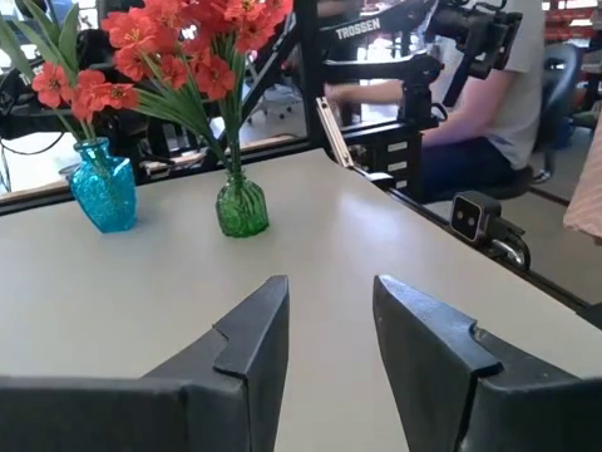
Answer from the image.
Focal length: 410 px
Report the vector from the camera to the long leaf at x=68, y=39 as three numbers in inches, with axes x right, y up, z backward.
(-9.4, 7.9, -16.6)

